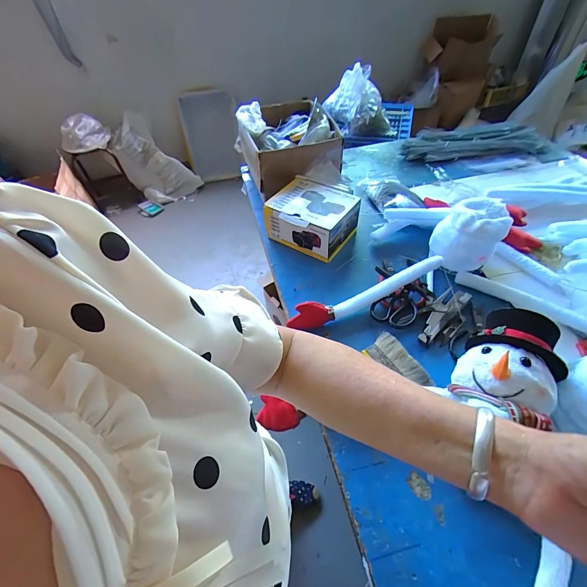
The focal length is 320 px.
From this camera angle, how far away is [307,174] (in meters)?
1.003

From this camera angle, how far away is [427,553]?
473 mm

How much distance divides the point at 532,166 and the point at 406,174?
1.407 ft

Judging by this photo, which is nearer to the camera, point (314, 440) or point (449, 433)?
point (449, 433)

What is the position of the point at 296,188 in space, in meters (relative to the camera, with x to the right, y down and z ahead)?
(0.008, -0.312, 0.937)

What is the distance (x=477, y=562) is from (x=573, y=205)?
3.489 ft

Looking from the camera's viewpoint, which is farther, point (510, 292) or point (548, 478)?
point (510, 292)

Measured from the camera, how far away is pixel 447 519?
498 millimetres

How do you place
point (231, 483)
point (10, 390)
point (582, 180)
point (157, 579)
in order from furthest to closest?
point (582, 180), point (231, 483), point (157, 579), point (10, 390)

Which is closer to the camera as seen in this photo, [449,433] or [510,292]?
[449,433]

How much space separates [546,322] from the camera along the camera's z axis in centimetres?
57.7

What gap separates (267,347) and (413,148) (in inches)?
48.30

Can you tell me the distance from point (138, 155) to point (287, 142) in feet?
5.965

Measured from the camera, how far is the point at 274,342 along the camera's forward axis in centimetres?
29.5

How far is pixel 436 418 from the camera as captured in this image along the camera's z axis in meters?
0.224

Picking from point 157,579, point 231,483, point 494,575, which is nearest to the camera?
point 157,579

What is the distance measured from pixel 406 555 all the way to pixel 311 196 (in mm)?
821

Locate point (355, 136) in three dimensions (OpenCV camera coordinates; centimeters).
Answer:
(30.5, -76.6, 153.9)

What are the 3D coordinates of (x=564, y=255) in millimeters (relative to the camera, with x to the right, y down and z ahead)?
(723, -102, 841)

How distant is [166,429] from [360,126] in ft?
5.466

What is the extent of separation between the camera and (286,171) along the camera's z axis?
100.7 cm

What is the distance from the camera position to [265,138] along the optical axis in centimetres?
112.2

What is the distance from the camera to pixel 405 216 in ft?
2.988
